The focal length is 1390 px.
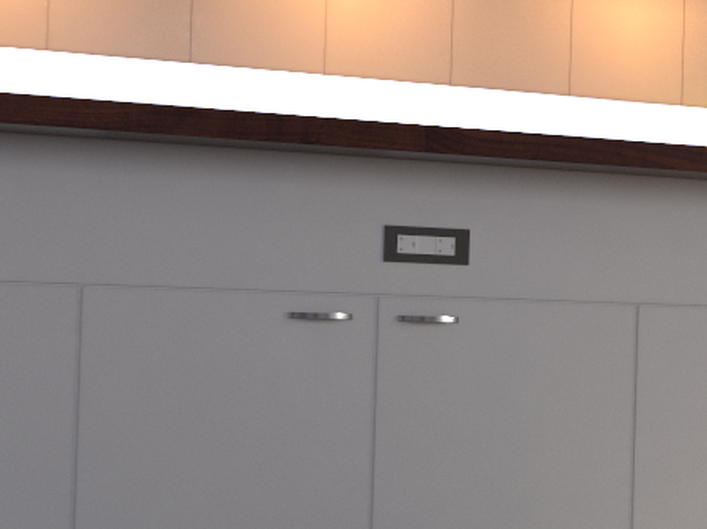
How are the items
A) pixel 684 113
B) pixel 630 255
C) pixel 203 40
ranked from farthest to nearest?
1. pixel 684 113
2. pixel 203 40
3. pixel 630 255

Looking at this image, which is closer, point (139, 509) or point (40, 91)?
point (139, 509)

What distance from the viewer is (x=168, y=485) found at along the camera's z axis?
2501 mm

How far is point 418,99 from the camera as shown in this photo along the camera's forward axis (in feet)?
18.4

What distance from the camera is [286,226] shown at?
2557 millimetres

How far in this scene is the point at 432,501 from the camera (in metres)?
2.59

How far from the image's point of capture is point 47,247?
2478 millimetres

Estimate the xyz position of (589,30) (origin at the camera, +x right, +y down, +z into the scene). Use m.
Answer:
(0.94, -0.93, 5.50)

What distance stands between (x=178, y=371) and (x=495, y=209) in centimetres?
65

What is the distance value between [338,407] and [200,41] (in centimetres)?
290

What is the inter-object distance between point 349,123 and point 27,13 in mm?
2936

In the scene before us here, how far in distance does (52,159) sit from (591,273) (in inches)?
39.4

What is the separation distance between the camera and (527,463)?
262cm

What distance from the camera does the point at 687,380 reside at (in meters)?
2.69

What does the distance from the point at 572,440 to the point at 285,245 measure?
0.66 m

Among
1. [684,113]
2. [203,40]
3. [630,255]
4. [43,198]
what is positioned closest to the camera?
[43,198]

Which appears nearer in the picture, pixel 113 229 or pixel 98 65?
pixel 113 229

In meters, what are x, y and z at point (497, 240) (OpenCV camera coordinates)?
(0.27, -0.04, 2.63)

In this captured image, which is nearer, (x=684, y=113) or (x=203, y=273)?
(x=203, y=273)

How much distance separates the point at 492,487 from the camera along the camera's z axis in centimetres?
261

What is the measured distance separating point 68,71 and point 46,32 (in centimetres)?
26

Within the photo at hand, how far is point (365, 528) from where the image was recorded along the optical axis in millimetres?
2560

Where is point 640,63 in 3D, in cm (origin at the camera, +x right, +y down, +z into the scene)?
(115, -81, 553)
